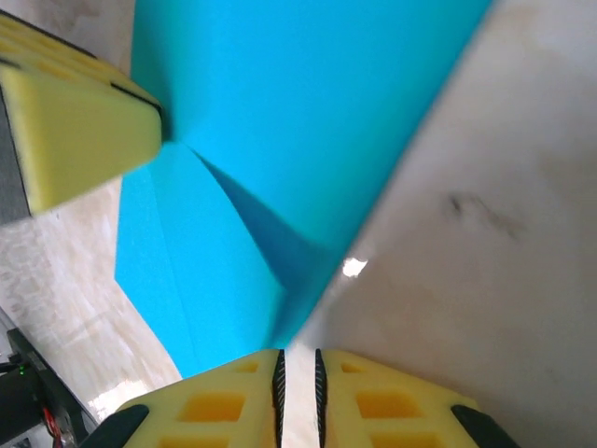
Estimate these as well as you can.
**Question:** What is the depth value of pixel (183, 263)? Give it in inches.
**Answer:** 5.3

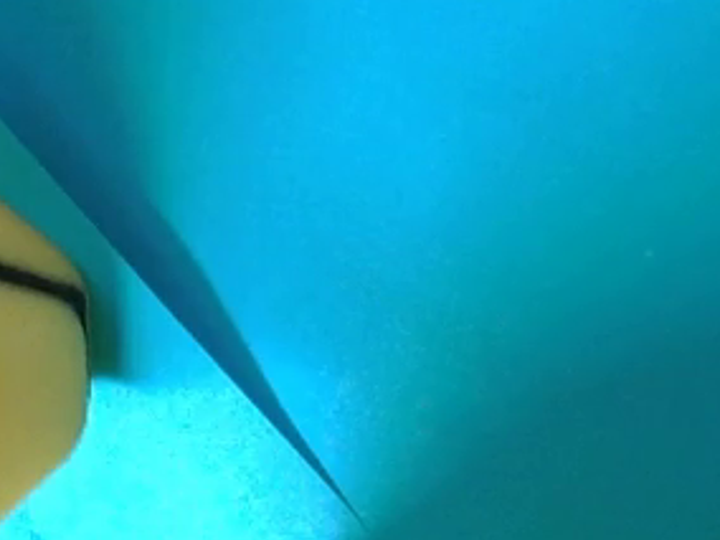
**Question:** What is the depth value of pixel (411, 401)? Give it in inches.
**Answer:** 3.2

